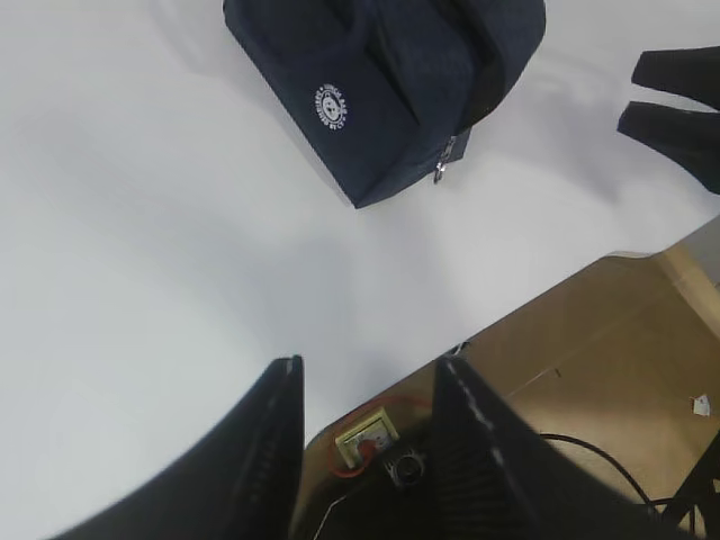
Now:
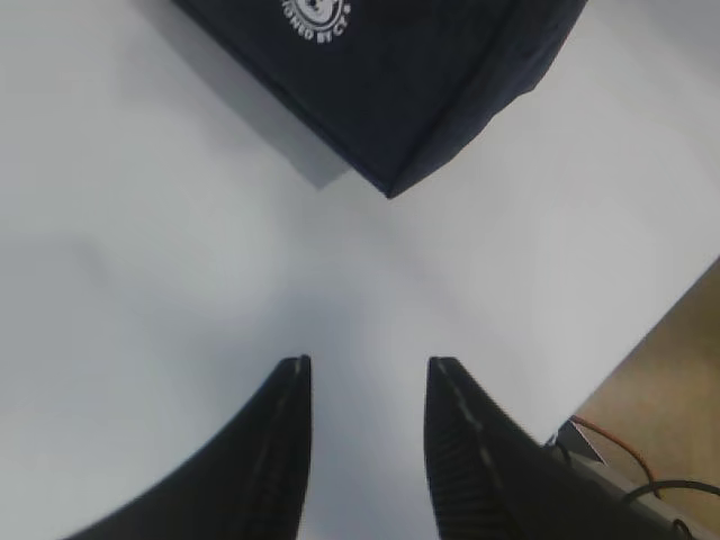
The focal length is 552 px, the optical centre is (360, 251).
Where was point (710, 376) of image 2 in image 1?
[667, 425]
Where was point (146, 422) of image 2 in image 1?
[217, 296]
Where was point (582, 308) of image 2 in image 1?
[490, 278]
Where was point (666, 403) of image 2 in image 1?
[623, 442]
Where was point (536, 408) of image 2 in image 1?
[450, 332]
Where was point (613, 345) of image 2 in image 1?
[507, 304]
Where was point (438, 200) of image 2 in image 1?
[409, 199]
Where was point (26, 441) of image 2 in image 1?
[149, 294]
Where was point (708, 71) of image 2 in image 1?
[605, 144]
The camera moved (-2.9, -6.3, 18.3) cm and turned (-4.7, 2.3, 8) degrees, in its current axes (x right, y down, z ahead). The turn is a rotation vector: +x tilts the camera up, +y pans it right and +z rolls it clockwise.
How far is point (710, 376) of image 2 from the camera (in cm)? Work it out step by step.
Match in image 1: (667, 425)
Lens distortion: small
Corrected for the turn = (667, 425) rotated by (4.7, -2.3, -8) degrees = (650, 333)
Disparity in x = 650 - 710 = -60 px
Pixels from centre = 650 - 360 = 290 px
Depth = (focal length * move right - pixels from centre * move ahead) / disparity = (552 * (-2.9) - 290 * 18.3) / (-60) = (-1600.8 - 5307) / (-60) = -6907.8 / (-60) = 115.1 cm
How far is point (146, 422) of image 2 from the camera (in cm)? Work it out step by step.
Match in image 1: (217, 296)
Lens distortion: small
Corrected for the turn = (217, 296) rotated by (4.7, -2.3, -8) degrees = (198, 272)
Disparity in y = 272 - 422 = -150 px
Pixels from centre = 272 - 251 = 21 px
Depth = (focal length * move down - pixels from centre * move ahead) / disparity = (552 * (-6.3) - 21 * 18.3) / (-150) = (-3477.6 - 384.3) / (-150) = -3861.9 / (-150) = 25.7 cm
